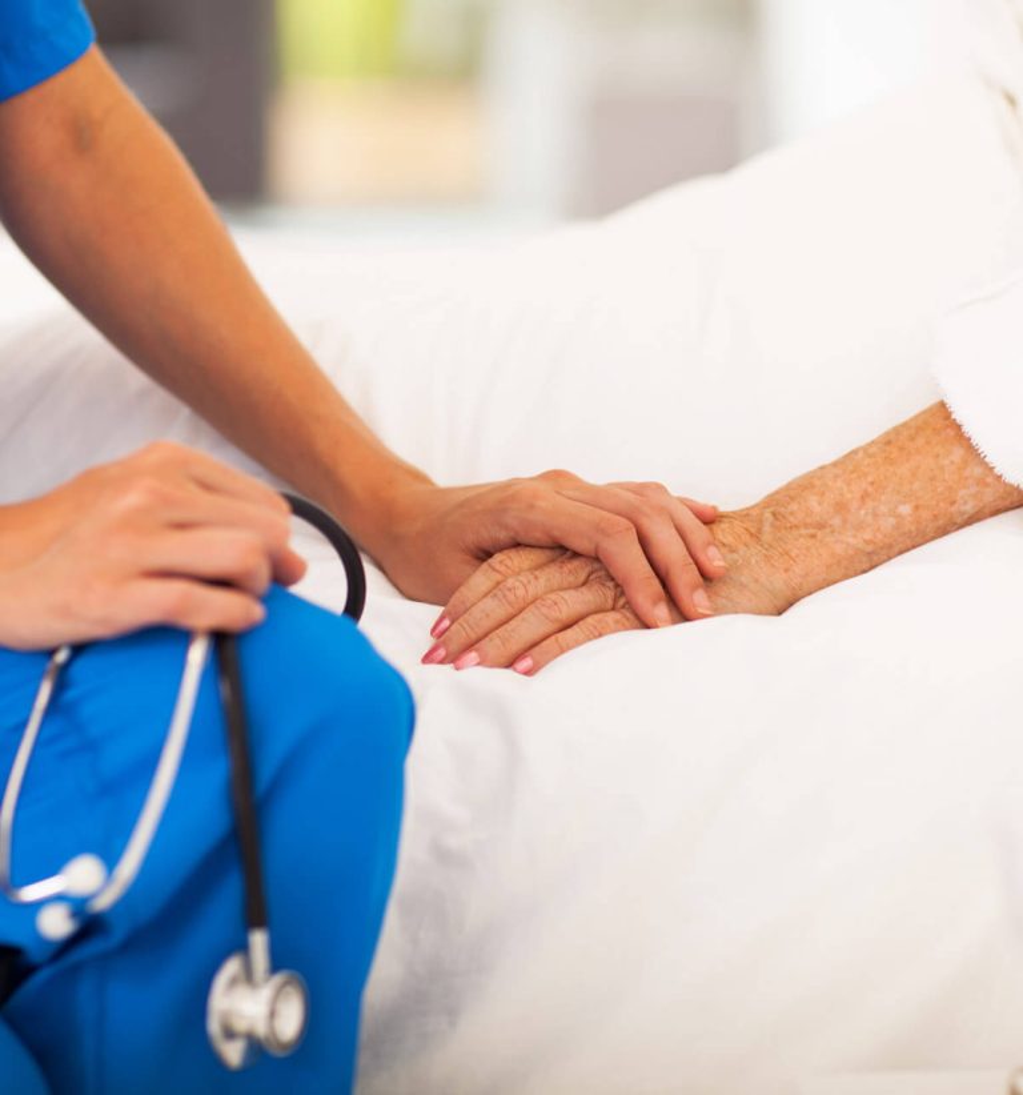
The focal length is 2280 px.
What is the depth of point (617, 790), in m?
1.062
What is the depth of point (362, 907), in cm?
93.2
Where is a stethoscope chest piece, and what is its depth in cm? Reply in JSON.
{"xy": [255, 1013], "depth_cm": 86.0}
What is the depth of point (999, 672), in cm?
110.0
